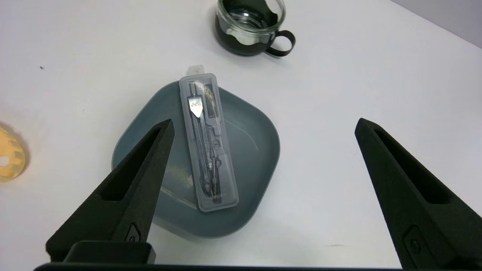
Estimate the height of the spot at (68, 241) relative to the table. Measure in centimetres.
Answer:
16.2
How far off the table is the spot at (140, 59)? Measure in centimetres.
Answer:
0.0
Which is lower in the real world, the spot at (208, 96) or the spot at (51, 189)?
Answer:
spot at (51, 189)
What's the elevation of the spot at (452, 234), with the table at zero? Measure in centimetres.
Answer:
18.1
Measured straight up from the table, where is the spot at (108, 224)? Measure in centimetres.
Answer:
16.0
